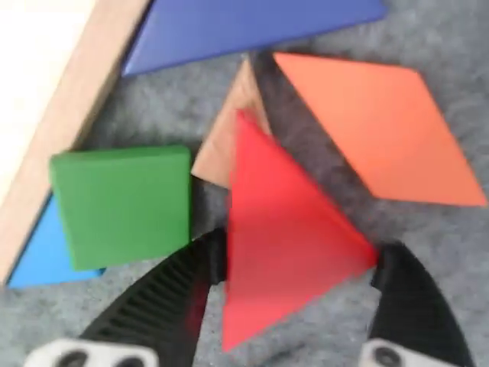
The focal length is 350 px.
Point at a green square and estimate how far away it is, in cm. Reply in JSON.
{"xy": [122, 202], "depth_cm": 9.9}
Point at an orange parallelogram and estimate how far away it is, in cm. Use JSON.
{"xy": [382, 126], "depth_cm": 9.0}
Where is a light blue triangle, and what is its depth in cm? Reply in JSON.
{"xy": [42, 252], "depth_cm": 11.1}
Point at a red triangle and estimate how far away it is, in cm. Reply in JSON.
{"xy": [283, 222], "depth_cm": 10.4}
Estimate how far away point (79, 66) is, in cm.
8.6
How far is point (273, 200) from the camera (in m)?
0.10
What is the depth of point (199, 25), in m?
0.08
